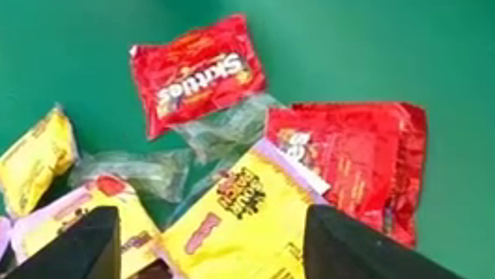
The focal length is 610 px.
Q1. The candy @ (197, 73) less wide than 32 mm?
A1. No.

